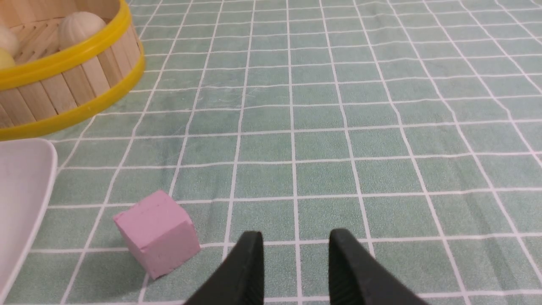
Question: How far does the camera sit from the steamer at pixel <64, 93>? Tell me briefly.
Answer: Estimated at 36.1cm.

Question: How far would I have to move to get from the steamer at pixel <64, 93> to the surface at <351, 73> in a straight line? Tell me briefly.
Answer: Somewhere around 29.3cm.

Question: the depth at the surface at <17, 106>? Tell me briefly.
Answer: Around 34.5cm.

